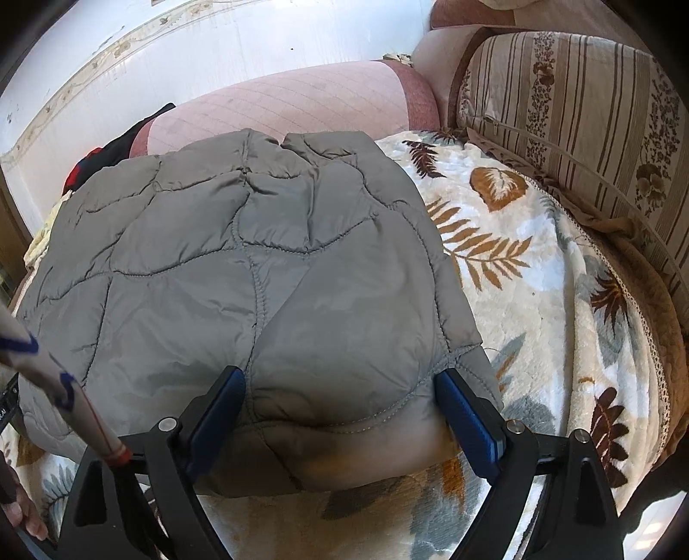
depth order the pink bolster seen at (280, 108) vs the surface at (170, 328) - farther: The pink bolster seen at (280, 108).
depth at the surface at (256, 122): 18.2 inches.
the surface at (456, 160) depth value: 15.3 inches.
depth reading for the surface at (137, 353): 3.8 inches.
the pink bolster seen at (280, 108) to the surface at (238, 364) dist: 22.5 inches.
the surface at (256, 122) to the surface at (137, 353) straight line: 21.8 inches.
